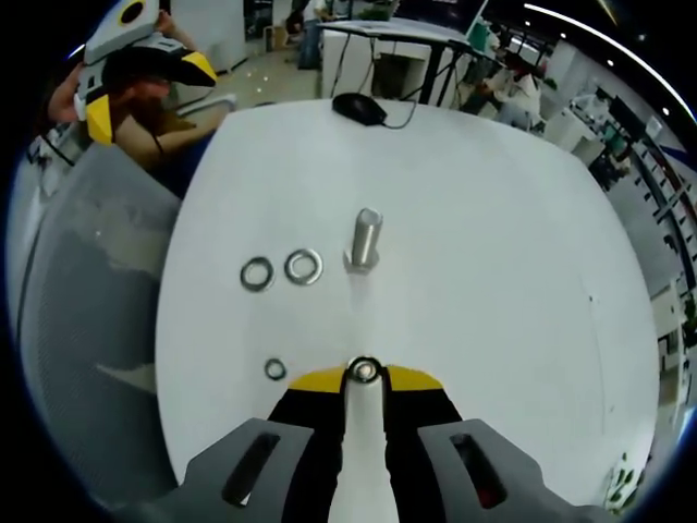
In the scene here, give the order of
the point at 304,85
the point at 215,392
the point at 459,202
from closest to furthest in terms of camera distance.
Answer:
1. the point at 215,392
2. the point at 459,202
3. the point at 304,85

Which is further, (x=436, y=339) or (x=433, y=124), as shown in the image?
(x=433, y=124)

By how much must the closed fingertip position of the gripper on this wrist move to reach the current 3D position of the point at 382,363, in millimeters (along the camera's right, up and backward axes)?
(17, -19, -55)

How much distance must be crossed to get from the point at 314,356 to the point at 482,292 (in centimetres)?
17.9

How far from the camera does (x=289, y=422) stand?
2.40 inches

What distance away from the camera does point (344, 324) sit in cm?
19.3

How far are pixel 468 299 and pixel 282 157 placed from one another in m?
0.29

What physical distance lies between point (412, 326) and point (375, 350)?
40 mm

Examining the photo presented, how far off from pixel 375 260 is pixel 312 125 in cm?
27.3

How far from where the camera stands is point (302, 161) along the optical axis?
282mm

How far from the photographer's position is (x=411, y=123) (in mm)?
360

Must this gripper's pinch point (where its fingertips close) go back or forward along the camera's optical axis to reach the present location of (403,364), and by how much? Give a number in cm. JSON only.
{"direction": "forward", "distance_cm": 5.5}

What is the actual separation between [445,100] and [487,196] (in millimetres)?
2024

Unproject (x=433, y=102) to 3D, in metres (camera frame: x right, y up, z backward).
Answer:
(0.666, 1.412, -1.557)

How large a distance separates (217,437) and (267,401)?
0.220ft

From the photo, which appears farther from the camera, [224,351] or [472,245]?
[472,245]

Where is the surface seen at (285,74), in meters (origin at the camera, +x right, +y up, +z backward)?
(-1.058, 2.847, -2.434)

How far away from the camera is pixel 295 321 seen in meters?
0.19

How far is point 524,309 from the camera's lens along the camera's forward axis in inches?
8.33

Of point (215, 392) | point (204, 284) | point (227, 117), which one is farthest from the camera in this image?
point (227, 117)

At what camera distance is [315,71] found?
251.4cm

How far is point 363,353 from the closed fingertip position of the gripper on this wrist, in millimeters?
58

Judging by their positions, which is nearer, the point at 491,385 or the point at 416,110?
the point at 491,385

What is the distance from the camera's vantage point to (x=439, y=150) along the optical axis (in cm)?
32.5

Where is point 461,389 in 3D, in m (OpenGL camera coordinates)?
(0.094, -0.111, -0.172)

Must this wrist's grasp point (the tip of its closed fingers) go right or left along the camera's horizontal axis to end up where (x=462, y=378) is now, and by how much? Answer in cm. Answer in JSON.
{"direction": "right", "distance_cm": 9.1}

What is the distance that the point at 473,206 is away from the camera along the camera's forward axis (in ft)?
0.90
